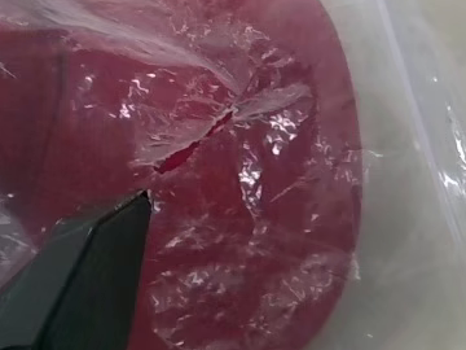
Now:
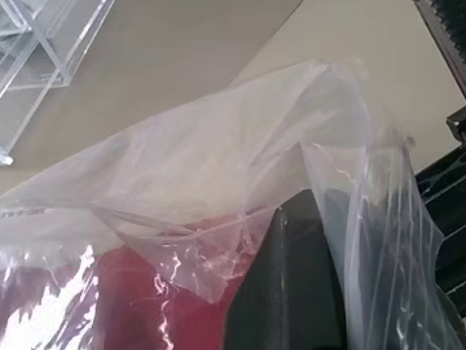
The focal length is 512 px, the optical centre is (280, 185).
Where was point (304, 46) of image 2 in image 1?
out of view
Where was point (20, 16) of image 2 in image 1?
out of view
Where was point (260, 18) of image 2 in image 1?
out of view
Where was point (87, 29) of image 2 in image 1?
out of view
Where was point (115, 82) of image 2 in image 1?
out of view
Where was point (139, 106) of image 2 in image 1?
out of view
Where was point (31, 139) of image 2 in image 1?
out of view
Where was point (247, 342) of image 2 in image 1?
on the gripper
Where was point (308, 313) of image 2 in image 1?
on the gripper
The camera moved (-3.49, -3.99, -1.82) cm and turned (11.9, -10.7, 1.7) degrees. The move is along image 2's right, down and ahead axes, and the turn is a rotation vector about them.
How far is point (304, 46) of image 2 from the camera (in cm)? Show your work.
Same point in image 1: out of view, so can't triangulate
Depth by eye ≈ 27.3 cm
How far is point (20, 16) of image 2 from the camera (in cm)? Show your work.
Same point in image 1: out of view, so can't triangulate
Depth by eye ≈ 25.0 cm
